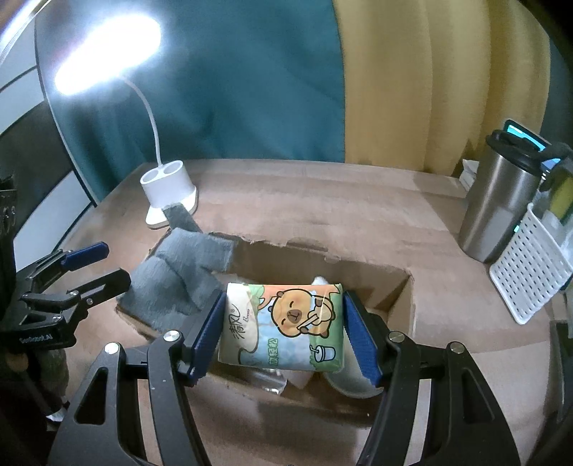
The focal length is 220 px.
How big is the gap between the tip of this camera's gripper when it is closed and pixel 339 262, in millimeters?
68

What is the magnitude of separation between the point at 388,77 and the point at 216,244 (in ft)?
1.126

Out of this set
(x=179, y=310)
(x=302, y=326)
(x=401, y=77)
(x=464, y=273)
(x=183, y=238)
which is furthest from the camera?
(x=401, y=77)

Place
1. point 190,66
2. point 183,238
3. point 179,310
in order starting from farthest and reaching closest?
1. point 190,66
2. point 183,238
3. point 179,310

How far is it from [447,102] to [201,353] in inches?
17.86

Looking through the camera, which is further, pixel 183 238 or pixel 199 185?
pixel 199 185

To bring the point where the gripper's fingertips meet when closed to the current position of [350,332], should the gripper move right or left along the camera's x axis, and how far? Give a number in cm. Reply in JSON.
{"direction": "right", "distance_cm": 3.1}

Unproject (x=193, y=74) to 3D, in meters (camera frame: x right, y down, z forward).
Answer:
(-0.181, -0.320, 0.326)

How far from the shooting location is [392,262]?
0.245 metres

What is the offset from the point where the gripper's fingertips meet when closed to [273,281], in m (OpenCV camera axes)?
(-0.013, 0.014, 0.101)

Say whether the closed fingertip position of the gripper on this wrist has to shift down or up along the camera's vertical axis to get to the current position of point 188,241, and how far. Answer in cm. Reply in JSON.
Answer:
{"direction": "up", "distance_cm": 3.1}

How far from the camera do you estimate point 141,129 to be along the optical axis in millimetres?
464

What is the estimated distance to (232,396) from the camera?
0.535 feet

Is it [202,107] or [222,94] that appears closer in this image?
[222,94]

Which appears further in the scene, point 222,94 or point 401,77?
point 222,94

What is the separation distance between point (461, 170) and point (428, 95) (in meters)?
0.201

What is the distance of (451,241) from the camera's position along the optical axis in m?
0.248

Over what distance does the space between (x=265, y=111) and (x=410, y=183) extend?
30.5 centimetres

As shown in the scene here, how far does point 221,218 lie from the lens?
1.126 feet

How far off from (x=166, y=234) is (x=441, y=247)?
13.82 inches

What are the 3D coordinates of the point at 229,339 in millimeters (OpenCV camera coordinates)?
(-27, 52, 98)

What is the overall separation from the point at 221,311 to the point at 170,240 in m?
0.101

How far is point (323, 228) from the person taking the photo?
30.2 cm

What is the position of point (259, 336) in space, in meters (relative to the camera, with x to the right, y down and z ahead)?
(-0.012, 0.049, 0.098)

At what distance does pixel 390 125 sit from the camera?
1.049ft

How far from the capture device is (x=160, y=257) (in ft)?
0.521

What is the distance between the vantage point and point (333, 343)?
0.309 feet
